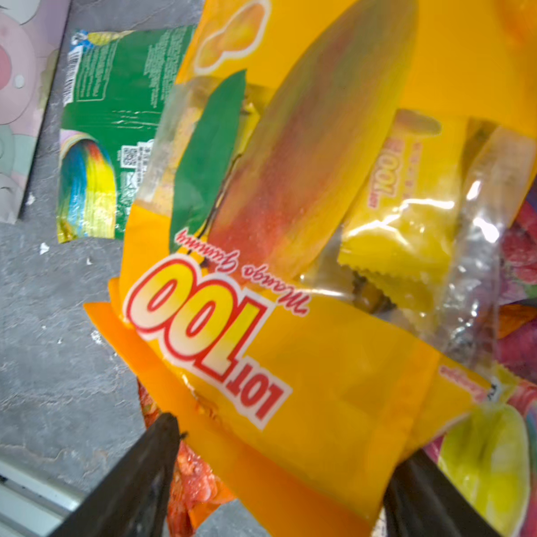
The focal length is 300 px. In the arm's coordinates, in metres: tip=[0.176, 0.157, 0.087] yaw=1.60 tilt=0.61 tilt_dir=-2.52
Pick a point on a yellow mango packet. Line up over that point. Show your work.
Yellow mango packet: at (445, 60)
Where the gripper would land: (323, 358)
Offset right in the picture ≈ 0.051 m
Offset up in the picture ≈ 0.104 m
Picture right, in the arm's axes = (cos(yaw), sin(yaw)) = (cos(1.60), sin(1.60)) = (-0.029, 1.000)
Picture up, in the arm's axes = (-sin(yaw), cos(yaw)) = (-1.000, -0.029)
Move = offset right × picture right + offset up × picture up = 0.051 × (-0.029, 1.000) + 0.104 × (-1.000, -0.029) = (-0.105, 0.048) m
Target = tip + move = (0.176, 0.157) + (-0.105, 0.048) = (0.071, 0.205) m
Distance to move = √((-0.105)² + 0.048²) = 0.115 m
Lined up before the move (within 0.02 m)? 0.115 ≥ 0.02, so no
